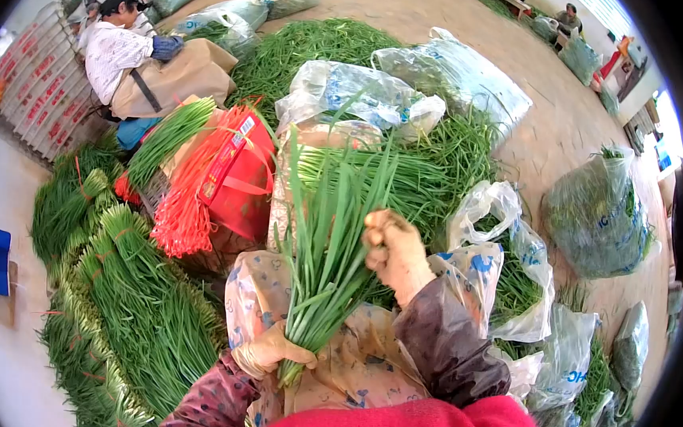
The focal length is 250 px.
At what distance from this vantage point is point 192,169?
538mm

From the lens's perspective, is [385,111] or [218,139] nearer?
[218,139]

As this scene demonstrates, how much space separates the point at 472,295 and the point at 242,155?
2.120ft

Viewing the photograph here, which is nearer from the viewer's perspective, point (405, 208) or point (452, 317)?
point (452, 317)

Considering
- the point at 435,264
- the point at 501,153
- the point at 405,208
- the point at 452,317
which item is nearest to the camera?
the point at 452,317

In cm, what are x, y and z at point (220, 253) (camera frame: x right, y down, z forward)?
(-49.8, 16.1, 91.0)

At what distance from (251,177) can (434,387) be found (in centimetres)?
68.6

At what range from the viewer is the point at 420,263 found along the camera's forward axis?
0.312 m

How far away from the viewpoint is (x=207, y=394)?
0.802ft

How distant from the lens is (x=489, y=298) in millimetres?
428

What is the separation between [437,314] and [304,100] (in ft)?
2.407

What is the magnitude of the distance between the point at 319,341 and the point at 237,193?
1.505ft

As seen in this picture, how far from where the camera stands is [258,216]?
82.0cm

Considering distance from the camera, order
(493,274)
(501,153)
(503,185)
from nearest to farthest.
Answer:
1. (493,274)
2. (503,185)
3. (501,153)

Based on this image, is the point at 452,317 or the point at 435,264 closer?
the point at 452,317

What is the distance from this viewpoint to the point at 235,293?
431mm

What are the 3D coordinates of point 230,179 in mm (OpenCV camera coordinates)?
(-284, -90, 581)

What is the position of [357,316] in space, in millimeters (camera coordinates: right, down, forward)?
(36, 208, 466)

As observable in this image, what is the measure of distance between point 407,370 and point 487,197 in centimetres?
51.6

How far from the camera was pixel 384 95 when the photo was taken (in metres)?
0.918

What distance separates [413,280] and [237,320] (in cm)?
34.3

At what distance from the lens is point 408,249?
314 mm

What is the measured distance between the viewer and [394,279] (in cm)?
32.6
